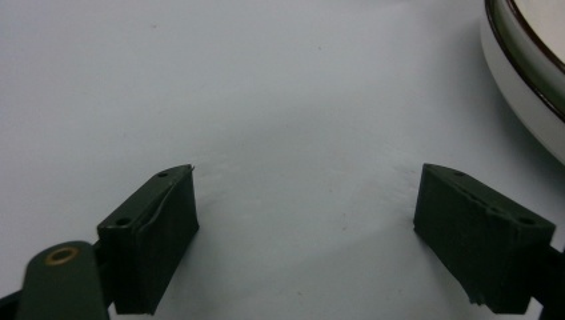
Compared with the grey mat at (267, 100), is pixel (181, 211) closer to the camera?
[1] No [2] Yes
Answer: [2]
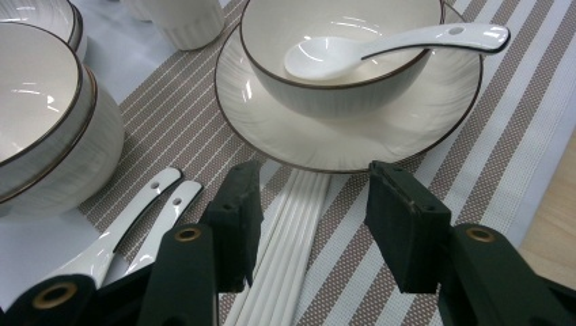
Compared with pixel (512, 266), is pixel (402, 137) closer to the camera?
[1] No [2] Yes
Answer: [1]
